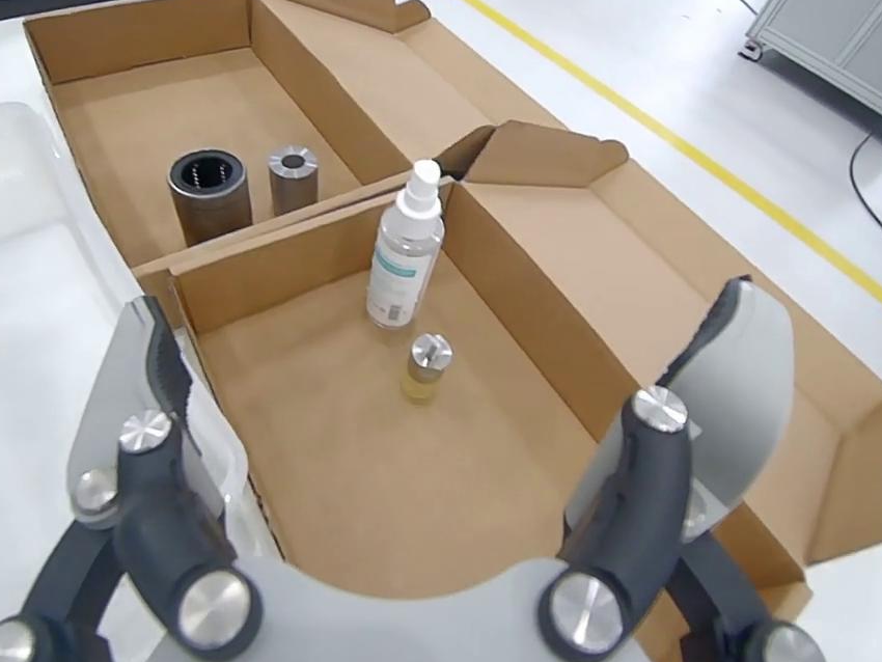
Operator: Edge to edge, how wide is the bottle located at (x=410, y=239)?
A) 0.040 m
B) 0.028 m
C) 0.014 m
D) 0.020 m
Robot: A) 0.040 m
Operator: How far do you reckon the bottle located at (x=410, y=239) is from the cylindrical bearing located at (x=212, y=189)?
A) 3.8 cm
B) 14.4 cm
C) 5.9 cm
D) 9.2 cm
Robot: B) 14.4 cm
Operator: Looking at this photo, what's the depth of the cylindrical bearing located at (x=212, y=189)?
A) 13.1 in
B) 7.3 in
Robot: A) 13.1 in
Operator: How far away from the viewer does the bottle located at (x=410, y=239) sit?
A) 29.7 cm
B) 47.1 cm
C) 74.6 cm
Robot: A) 29.7 cm
